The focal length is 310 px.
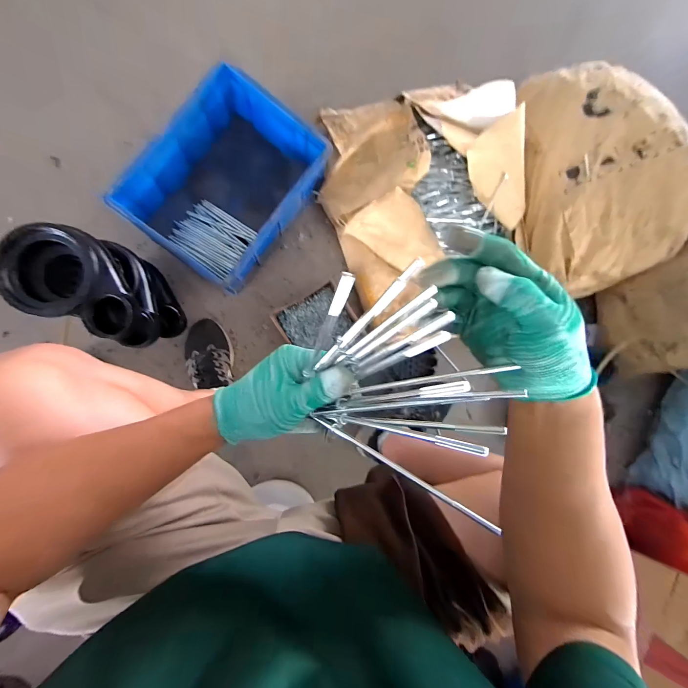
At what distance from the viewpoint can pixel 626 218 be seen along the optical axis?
684mm

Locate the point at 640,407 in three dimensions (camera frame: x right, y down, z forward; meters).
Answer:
(0.871, 0.187, 0.898)

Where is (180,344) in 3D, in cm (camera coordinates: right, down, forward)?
(-40.9, 0.2, 76.3)

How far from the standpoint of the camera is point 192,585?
28.2 cm

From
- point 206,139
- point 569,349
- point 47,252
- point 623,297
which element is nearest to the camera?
point 569,349

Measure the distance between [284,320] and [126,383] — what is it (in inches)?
16.72

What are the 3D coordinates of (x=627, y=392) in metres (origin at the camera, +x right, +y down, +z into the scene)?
(0.809, 0.139, 0.873)

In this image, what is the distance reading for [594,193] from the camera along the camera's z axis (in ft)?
2.297

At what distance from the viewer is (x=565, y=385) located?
0.241 m

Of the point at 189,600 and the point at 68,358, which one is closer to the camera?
the point at 189,600

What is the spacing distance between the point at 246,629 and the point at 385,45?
1508 mm

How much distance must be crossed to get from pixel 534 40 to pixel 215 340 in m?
1.249

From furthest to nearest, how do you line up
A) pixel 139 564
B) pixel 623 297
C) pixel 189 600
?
pixel 623 297 > pixel 139 564 > pixel 189 600

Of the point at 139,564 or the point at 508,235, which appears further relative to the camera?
the point at 508,235

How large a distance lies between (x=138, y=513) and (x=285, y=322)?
49.9 centimetres

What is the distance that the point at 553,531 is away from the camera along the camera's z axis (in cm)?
28.2

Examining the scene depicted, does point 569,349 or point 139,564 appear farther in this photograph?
point 139,564

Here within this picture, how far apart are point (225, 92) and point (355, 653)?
0.969 m

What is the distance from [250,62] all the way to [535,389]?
138.0 cm

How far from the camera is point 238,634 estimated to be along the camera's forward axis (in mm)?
243

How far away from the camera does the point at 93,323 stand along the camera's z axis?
484mm

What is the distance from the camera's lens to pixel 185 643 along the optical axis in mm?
227

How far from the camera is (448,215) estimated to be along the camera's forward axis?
0.811 m
